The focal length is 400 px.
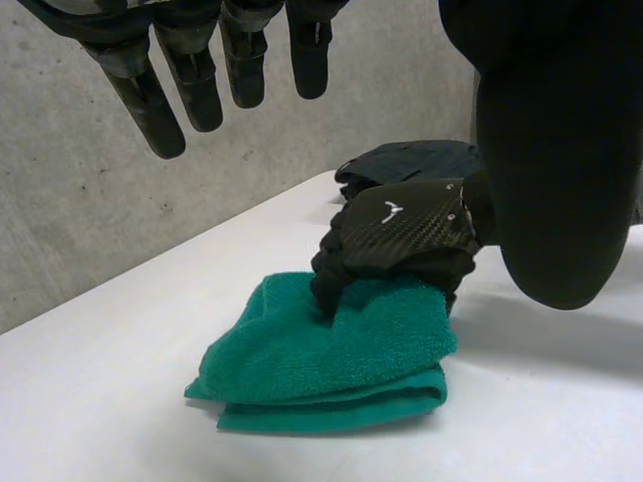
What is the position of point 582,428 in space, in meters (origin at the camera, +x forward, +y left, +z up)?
(0.245, -0.163, -0.115)

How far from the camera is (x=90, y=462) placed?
305mm

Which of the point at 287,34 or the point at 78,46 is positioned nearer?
the point at 78,46

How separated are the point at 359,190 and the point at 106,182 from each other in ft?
1.355

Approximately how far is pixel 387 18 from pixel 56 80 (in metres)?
0.897

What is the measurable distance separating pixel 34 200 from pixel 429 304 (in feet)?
1.917

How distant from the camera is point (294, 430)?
0.945ft

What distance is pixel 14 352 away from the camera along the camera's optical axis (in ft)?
1.628

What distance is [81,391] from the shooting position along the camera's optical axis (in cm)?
38.9

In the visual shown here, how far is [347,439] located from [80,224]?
1.802 feet

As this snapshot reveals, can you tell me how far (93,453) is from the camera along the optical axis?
0.311 meters

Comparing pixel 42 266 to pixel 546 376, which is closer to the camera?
pixel 546 376

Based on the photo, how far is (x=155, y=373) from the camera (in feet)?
1.276

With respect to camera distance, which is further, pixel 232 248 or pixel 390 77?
pixel 390 77

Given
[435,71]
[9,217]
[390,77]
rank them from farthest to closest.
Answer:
[435,71] > [390,77] > [9,217]

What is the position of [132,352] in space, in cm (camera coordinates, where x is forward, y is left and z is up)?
(43.0, 20.9, -11.9)

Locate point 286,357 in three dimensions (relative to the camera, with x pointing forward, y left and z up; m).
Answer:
(0.290, 0.026, -0.084)

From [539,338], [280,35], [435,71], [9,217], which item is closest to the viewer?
[539,338]

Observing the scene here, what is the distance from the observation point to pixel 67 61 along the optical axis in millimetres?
574

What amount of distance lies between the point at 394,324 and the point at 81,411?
0.304 meters

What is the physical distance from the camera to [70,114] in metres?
0.586

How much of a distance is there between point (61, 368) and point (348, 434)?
347mm

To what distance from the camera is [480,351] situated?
0.323 meters
